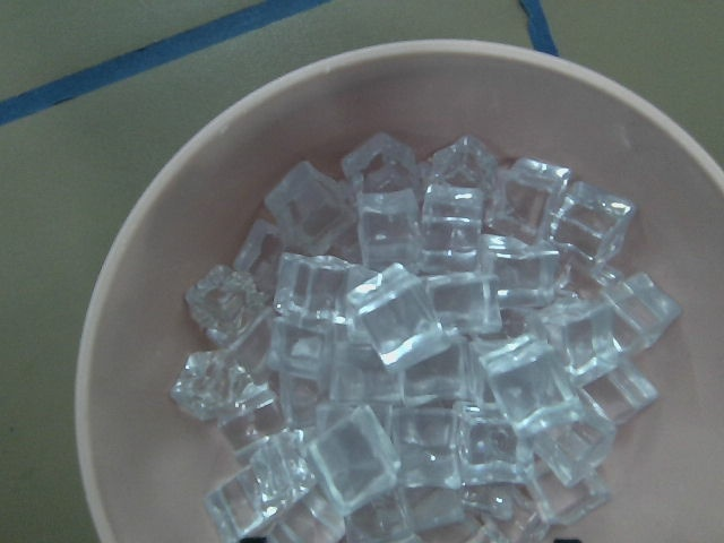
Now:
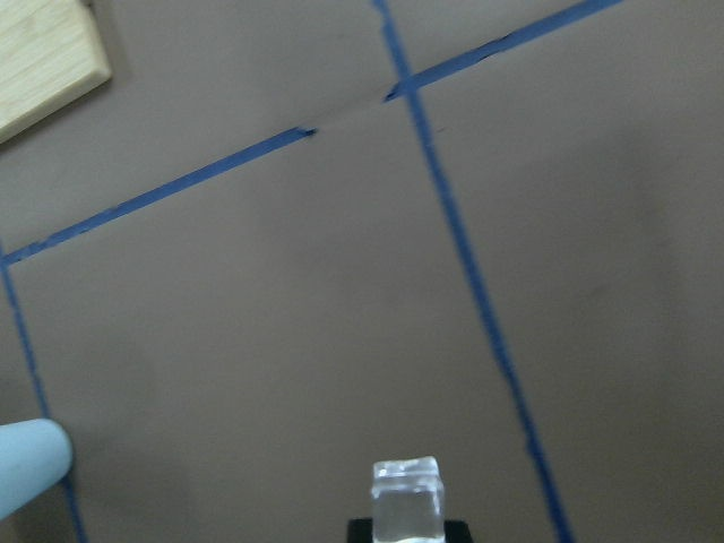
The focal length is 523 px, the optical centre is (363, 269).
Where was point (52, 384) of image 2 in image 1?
out of view
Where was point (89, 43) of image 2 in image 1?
out of view
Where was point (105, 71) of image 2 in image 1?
out of view
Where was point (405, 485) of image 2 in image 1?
moved
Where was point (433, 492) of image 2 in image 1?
moved
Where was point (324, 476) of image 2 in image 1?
out of view
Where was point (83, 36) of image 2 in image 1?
out of view
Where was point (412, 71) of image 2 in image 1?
out of view
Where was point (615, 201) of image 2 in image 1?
out of view
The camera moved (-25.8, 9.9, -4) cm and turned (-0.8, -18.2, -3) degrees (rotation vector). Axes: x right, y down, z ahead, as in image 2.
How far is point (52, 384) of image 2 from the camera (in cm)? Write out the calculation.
Match in image 1: out of view, so can't triangulate
Estimated depth ~ 45.8 cm
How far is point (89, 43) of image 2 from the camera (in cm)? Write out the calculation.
Match in image 1: out of view, so can't triangulate
Estimated depth ~ 41.5 cm
